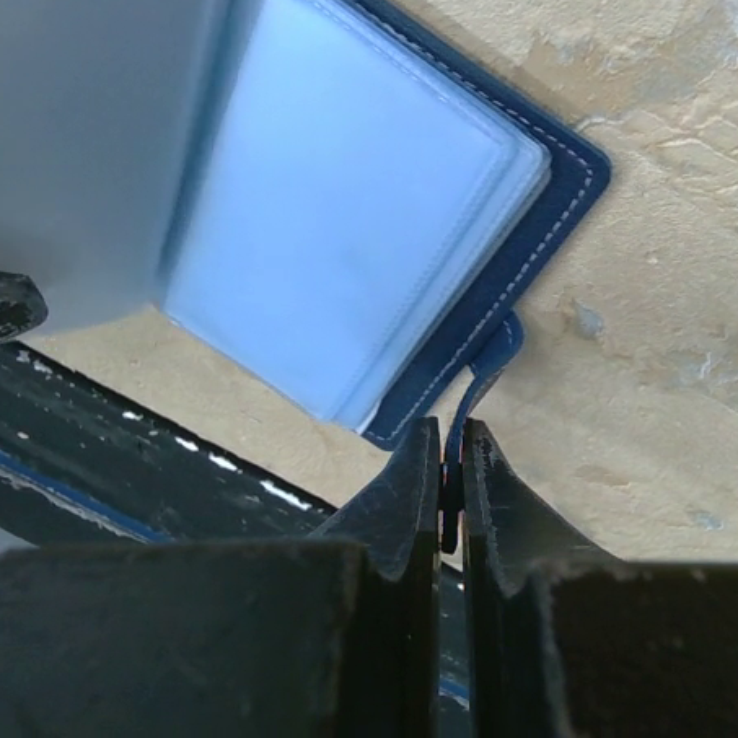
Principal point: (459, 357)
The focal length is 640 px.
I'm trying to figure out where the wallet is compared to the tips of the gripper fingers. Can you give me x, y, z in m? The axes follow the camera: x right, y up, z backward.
(-0.019, 0.051, 0.017)
